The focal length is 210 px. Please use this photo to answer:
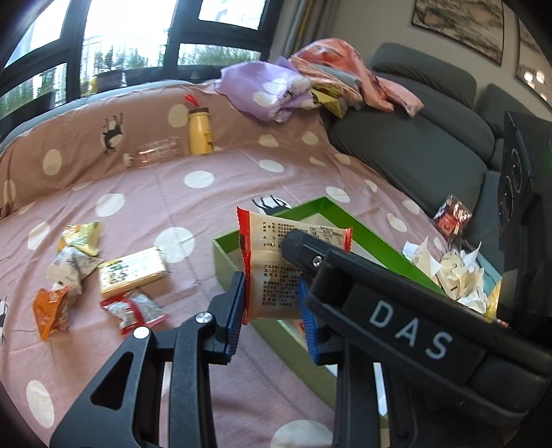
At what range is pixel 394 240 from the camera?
43.5 cm

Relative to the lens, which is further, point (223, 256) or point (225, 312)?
point (223, 256)

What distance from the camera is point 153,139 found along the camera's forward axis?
0.477m

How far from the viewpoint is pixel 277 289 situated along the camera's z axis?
0.117 metres

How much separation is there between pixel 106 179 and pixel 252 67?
60.4 centimetres

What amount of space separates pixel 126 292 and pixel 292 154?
61.0 centimetres

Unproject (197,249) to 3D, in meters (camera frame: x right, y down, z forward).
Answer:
(-0.119, 0.036, 0.304)

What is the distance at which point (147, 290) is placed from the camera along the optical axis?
0.233 m

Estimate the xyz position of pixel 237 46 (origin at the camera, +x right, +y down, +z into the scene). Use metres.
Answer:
(-0.254, -1.157, 0.975)

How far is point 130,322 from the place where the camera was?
6.74 inches

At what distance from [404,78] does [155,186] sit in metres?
1.099

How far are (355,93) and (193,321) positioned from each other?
862mm

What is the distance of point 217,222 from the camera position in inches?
14.06

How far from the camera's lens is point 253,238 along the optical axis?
0.405 feet

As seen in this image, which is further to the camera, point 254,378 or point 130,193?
point 130,193

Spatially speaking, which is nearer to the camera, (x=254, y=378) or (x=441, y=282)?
(x=254, y=378)

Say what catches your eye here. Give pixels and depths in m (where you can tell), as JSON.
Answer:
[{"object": "clear bottle", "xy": [154, 155]}, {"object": "red wrapper", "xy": [452, 217], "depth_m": 0.499}, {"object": "yellow bottle", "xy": [199, 133], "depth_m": 0.524}, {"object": "grey sofa", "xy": [414, 145], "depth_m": 0.633}]

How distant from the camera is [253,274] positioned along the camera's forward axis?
117 millimetres
